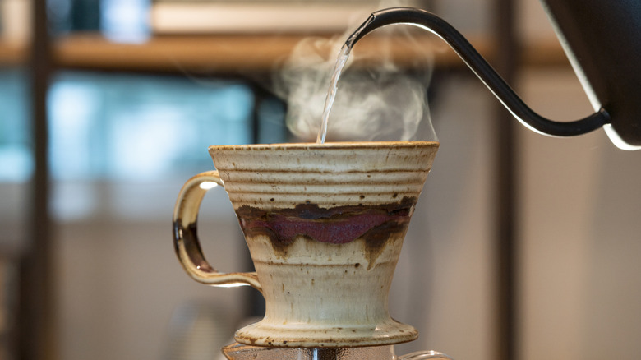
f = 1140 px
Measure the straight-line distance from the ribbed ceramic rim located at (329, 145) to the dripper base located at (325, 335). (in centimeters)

9.8

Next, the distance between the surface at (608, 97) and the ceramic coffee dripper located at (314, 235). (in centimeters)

18.4

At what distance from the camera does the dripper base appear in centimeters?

58.3

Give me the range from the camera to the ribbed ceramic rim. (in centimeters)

57.3

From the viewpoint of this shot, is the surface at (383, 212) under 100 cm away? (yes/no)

yes

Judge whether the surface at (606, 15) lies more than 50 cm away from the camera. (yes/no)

yes

